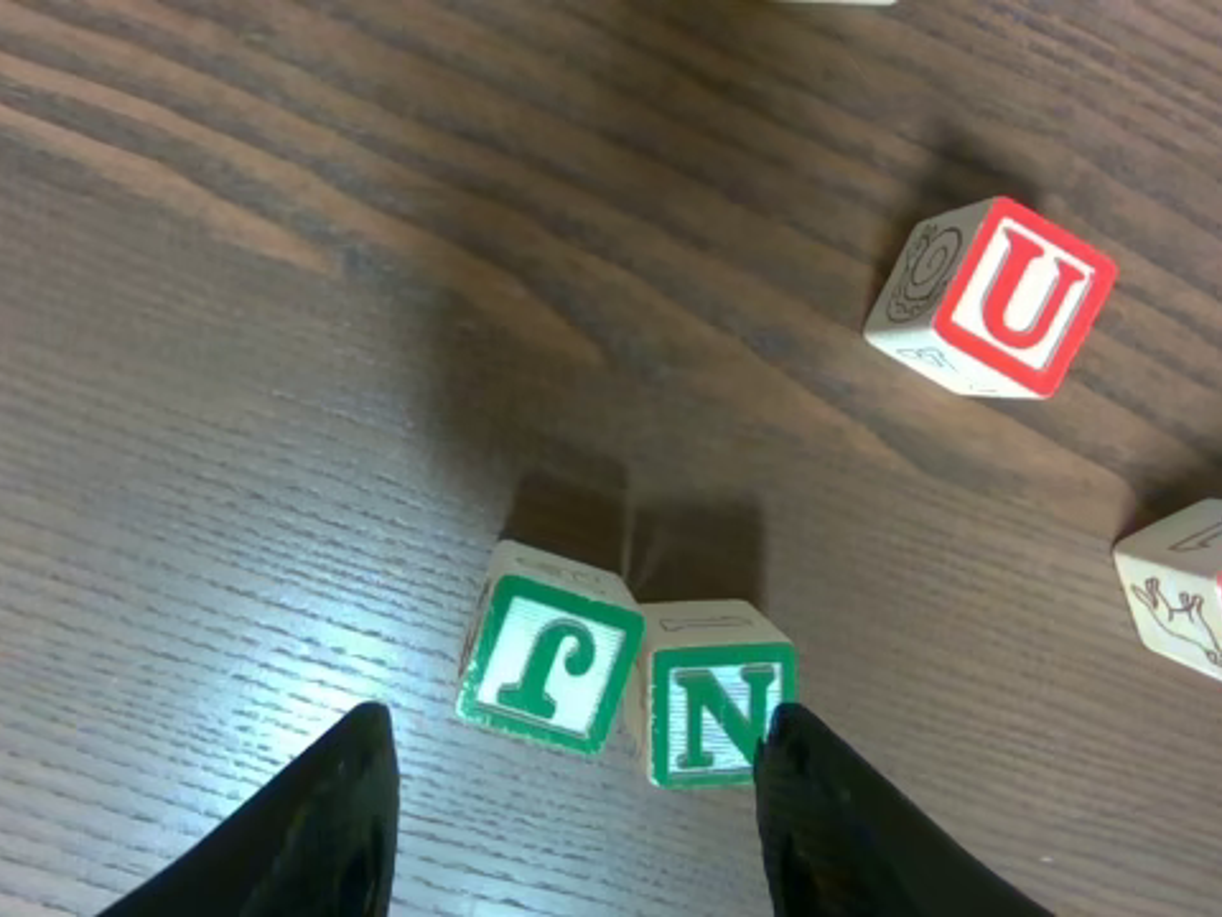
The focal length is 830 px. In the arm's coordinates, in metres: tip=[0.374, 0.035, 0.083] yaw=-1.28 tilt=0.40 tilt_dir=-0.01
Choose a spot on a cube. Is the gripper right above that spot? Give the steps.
Cube: pixel (556, 627)
Going straight down, the gripper lands at: (525, 615)
Gap right in the image: about 0.005 m
Gap up in the image: about -0.003 m
Image right, in the arm's axes = (cos(yaw), sin(yaw)) = (cos(-1.28), sin(-1.28)) = (0.287, -0.958)
Image up, in the arm's axes = (-sin(yaw), cos(yaw)) = (0.958, 0.287)
Move = gap right * image right + gap up * image up = 0.005 * (0.287, -0.958) + (-0.003) * (0.958, 0.287) = (-0.001, -0.006) m
Goal = tip + move = (0.374, 0.035) + (-0.001, -0.006) = (0.373, 0.029) m
Distance to move = sqrt((-0.001)^2 + (-0.006)^2) = 0.006 m
Lined up (within 0.02 m)? 0.006 < 0.02, so yes
